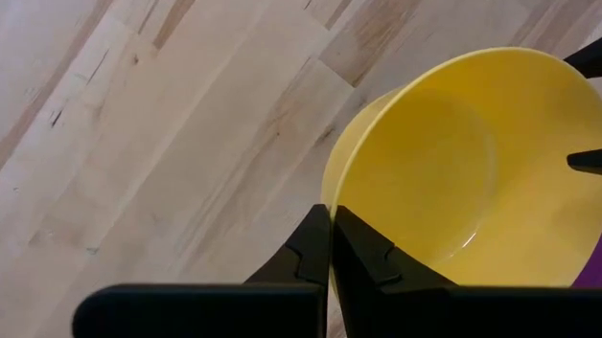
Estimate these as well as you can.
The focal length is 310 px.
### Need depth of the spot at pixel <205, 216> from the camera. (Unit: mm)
around 251 millimeters

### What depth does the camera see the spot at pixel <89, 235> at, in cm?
around 24.4 centimeters

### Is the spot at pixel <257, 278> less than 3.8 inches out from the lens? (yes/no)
yes

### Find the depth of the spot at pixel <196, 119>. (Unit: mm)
around 239 millimeters

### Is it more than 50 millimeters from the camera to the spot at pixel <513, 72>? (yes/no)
yes

